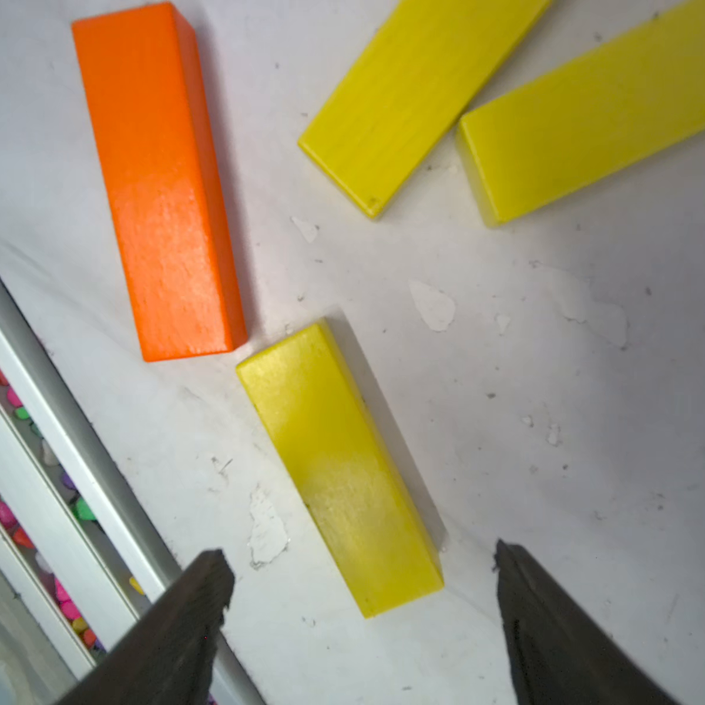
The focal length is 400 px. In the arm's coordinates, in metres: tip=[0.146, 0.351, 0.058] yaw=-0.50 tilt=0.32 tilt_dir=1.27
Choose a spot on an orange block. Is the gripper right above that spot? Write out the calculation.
Orange block: at (160, 183)
Spot straight below the gripper: (366, 503)
Error right in the picture ≈ -0.061 m
Error up in the picture ≈ 0.090 m
Picture right, in the arm's axes = (cos(yaw), sin(yaw)) = (cos(-0.50), sin(-0.50)) = (0.878, -0.479)
Picture up, in the arm's axes = (-sin(yaw), cos(yaw)) = (0.479, 0.878)
Move = error right × picture right + error up × picture up = -0.061 × (0.878, -0.479) + 0.090 × (0.479, 0.878) = (-0.010, 0.108) m
Goal = tip + move = (0.146, 0.351) + (-0.010, 0.108) = (0.136, 0.459) m
Distance to move = √((-0.010)² + 0.108²) = 0.108 m
Lined up (within 0.02 m)? 0.108 ≥ 0.02, so no
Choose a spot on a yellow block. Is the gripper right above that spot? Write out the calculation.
Yellow block: at (337, 464)
Spot straight below the gripper: (366, 503)
Error right in the picture ≈ -0.009 m
Error up in the picture ≈ 0.011 m
Picture right, in the arm's axes = (cos(yaw), sin(yaw)) = (cos(-0.50), sin(-0.50)) = (0.878, -0.479)
Picture up, in the arm's axes = (-sin(yaw), cos(yaw)) = (0.479, 0.878)
Move = error right × picture right + error up × picture up = -0.009 × (0.878, -0.479) + 0.011 × (0.479, 0.878) = (-0.003, 0.014) m
Goal = tip + move = (0.146, 0.351) + (-0.003, 0.014) = (0.143, 0.365) m
Distance to move = √((-0.003)² + 0.014²) = 0.014 m
Lined up (within 0.02 m)? 0.014 < 0.02, so yes
